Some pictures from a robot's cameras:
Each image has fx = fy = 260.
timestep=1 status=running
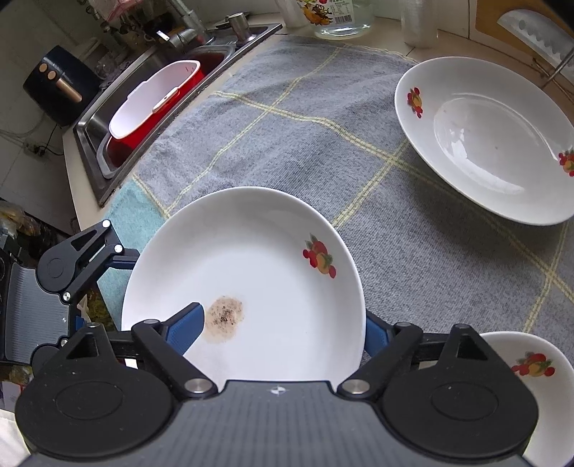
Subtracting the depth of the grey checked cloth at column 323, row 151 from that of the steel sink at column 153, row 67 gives 465 mm.
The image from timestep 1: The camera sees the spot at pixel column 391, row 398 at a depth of 49 mm.
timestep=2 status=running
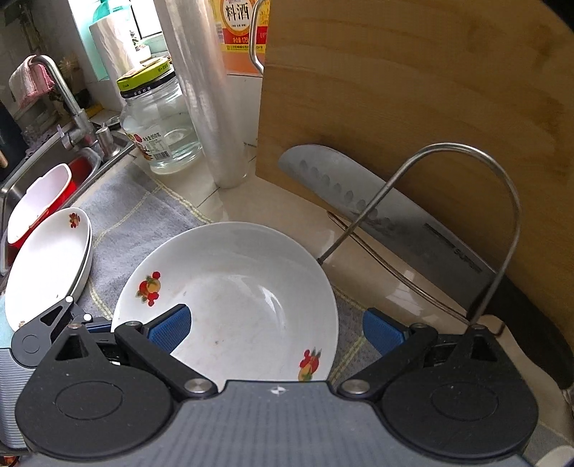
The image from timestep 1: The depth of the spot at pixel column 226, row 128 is 272 mm.
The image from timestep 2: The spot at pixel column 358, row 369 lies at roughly 176 mm from the camera.
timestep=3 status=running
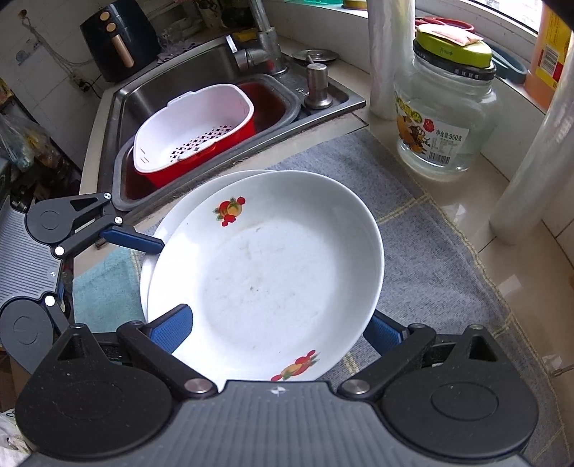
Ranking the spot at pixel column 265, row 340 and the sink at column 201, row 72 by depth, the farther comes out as the sink at column 201, row 72.
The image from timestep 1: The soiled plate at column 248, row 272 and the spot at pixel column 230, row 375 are 68 mm apart.
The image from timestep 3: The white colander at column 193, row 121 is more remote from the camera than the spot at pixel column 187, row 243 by 246 mm.
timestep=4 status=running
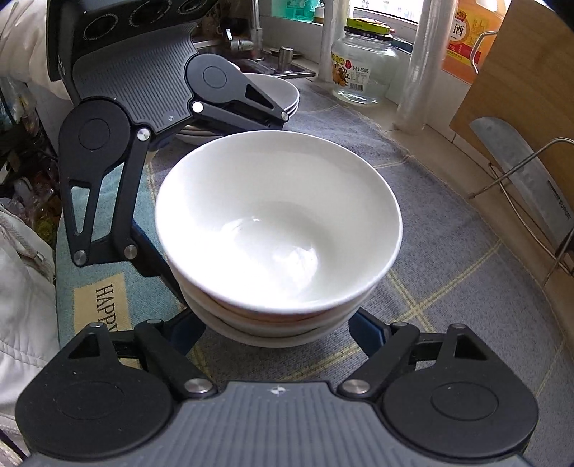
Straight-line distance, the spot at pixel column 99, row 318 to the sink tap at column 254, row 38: 669 mm.
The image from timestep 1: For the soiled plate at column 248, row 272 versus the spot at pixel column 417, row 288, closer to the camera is the spot at pixel column 417, row 288.
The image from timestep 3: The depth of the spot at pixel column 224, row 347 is 165 mm.
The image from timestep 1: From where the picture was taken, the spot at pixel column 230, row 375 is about 153 mm away.
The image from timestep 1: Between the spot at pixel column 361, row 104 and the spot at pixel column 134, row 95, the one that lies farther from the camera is the spot at pixel column 134, row 95.
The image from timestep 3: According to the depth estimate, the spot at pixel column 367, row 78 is 353 mm from the camera.
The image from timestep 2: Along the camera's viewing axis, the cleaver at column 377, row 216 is 163 mm out.
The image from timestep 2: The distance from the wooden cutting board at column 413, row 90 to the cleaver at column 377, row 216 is 82 mm.
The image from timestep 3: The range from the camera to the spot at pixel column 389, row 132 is 285 mm.
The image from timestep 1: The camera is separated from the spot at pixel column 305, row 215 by 148 mm.
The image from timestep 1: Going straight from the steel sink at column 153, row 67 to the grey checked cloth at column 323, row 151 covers 830 mm.
